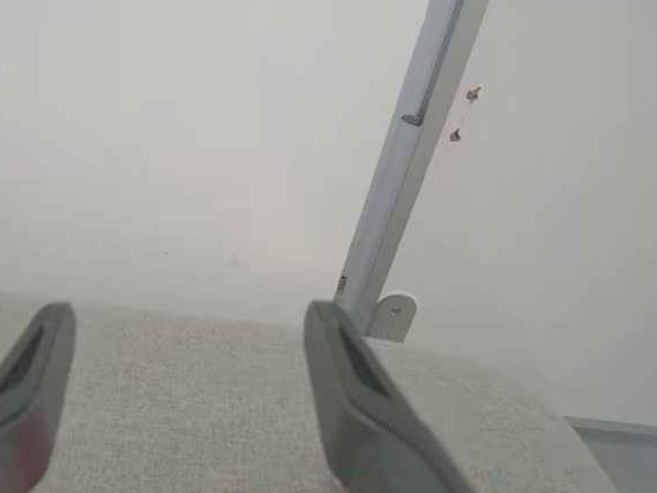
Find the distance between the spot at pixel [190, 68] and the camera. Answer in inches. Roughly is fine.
Roughly 16 inches from the viewpoint.
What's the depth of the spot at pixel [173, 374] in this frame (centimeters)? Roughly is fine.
That's 33 centimeters.
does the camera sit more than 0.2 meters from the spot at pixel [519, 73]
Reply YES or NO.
YES
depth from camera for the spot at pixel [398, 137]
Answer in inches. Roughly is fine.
Around 21 inches.
